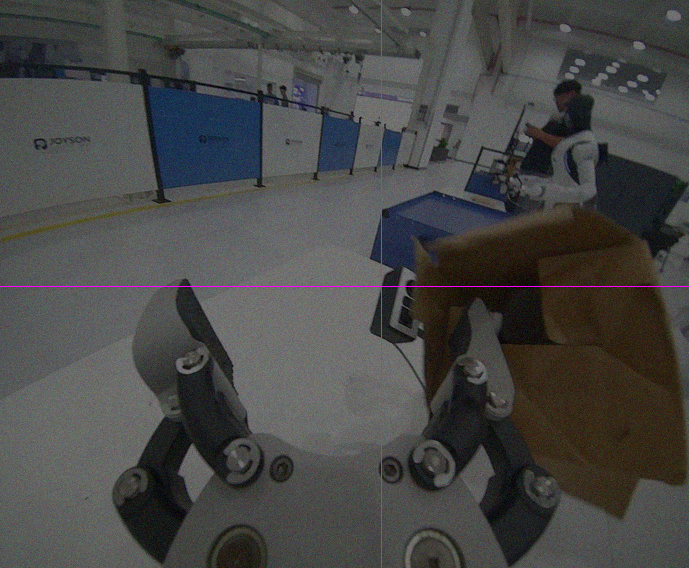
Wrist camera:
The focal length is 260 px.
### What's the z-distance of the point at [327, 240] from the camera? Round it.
2.5 m

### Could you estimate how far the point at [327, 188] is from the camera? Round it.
4.2 m

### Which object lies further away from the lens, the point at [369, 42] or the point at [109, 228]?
the point at [369, 42]

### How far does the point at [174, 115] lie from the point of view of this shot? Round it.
2.4 m

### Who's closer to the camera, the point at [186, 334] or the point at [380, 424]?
the point at [186, 334]

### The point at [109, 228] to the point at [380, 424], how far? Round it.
2.6 m

